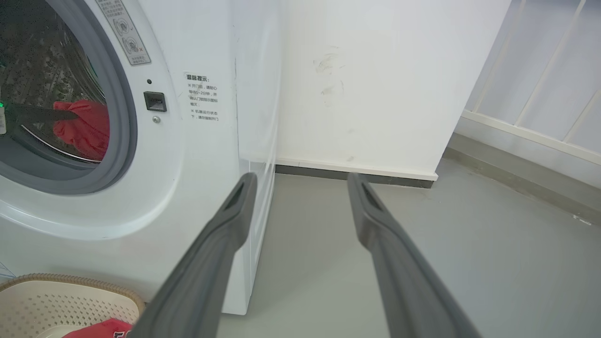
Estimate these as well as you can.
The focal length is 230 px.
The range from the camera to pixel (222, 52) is 0.22 metres.
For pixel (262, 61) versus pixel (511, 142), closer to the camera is pixel (262, 61).
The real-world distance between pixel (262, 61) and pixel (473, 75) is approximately 0.79 metres.
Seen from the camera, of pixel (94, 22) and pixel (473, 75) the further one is pixel (473, 75).
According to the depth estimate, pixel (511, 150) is 1.29 metres from the camera.
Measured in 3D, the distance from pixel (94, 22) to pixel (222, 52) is 0.14 metres.
